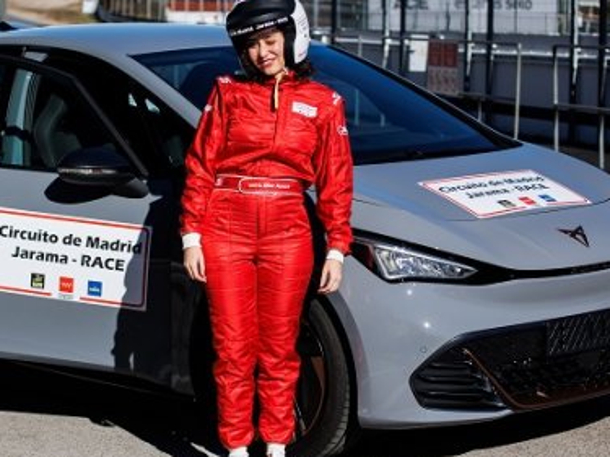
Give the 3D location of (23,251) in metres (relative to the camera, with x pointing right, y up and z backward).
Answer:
(-1.05, -0.09, -6.80)

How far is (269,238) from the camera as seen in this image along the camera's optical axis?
5.77 m

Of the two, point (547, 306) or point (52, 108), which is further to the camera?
point (52, 108)

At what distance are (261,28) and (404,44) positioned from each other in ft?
55.9

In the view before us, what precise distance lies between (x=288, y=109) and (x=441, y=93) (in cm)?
1359

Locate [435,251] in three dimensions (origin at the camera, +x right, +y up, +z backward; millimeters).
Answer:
(420, -73, -5944)

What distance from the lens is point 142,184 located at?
21.1ft

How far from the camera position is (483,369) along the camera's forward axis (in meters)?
5.97

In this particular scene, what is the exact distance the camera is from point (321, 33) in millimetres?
24198

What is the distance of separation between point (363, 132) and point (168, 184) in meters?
0.94

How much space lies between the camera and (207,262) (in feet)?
19.1

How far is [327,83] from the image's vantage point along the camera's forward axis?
733 cm

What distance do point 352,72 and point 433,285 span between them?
1.86 meters

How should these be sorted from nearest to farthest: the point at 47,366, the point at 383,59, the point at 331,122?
1. the point at 331,122
2. the point at 47,366
3. the point at 383,59

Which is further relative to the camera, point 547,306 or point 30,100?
point 30,100

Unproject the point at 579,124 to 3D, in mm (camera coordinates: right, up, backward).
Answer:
(2732, 1036, -18351)

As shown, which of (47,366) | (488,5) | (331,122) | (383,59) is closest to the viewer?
(331,122)

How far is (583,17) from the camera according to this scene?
731 inches

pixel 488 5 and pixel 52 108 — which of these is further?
pixel 488 5

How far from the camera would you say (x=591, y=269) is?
20.2 feet

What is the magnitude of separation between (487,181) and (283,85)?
104cm

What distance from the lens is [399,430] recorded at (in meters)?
6.57

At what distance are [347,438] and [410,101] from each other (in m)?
1.84
